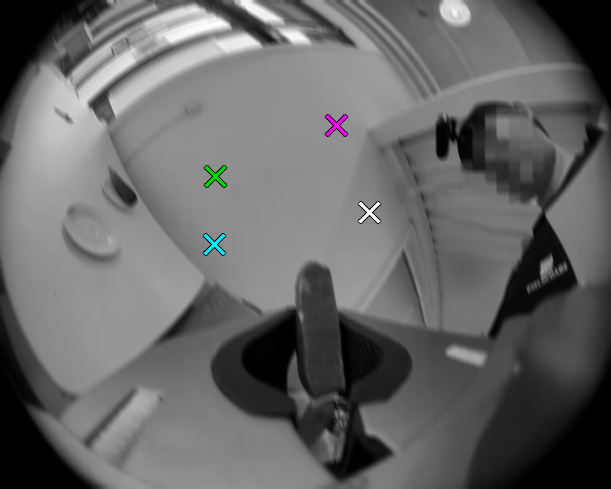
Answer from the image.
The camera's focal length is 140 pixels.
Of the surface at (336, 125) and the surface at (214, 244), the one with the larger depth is the surface at (336, 125).
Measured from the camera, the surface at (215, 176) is 65.4 cm away.
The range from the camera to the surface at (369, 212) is 116.0 cm.
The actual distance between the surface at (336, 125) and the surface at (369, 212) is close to 75.6 cm.
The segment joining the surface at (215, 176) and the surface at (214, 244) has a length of 35.6 cm.
